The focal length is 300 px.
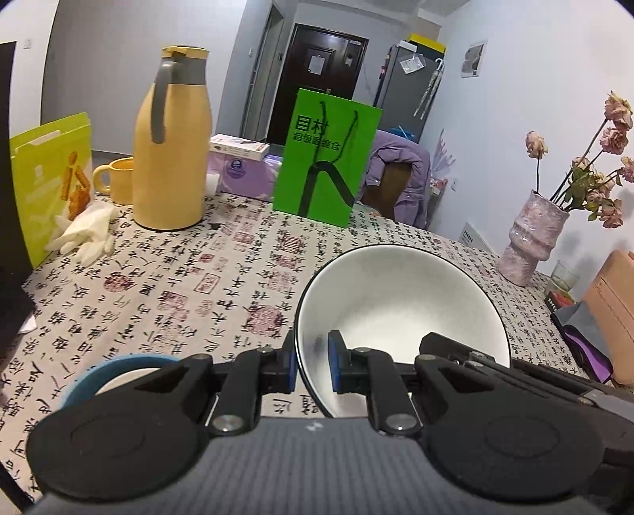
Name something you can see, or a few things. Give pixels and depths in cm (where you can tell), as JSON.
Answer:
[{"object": "glass", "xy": [563, 275]}, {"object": "green paper bag", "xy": [325, 159], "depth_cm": 60.0}, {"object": "yellow thermos jug", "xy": [170, 159], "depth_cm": 41.6}, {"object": "calligraphy-print tablecloth", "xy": [178, 293], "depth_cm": 37.0}, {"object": "yellow mug", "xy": [117, 178], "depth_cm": 49.5}, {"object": "snack bag", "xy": [48, 182]}]

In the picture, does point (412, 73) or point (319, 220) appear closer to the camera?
point (319, 220)

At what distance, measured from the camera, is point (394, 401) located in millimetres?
69

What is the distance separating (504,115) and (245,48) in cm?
255.7

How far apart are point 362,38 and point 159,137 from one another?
16.126ft

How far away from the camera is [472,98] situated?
5.873 ft

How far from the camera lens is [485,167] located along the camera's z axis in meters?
1.55

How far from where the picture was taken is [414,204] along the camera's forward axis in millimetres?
1301

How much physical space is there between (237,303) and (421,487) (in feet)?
1.20

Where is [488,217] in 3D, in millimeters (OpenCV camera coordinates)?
(972, -258, 1451)

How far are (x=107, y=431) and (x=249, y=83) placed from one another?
382.9 cm

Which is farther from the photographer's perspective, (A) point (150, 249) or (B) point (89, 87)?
(B) point (89, 87)

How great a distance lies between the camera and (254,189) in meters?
0.67

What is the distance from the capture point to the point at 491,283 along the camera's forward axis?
2.122 ft

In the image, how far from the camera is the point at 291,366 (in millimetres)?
102

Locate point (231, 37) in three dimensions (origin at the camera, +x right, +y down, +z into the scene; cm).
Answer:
(-78.1, -210.2, 207.4)

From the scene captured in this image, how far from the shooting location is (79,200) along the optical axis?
405mm

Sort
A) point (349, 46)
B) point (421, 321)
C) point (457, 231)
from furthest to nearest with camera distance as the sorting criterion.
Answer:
1. point (349, 46)
2. point (457, 231)
3. point (421, 321)
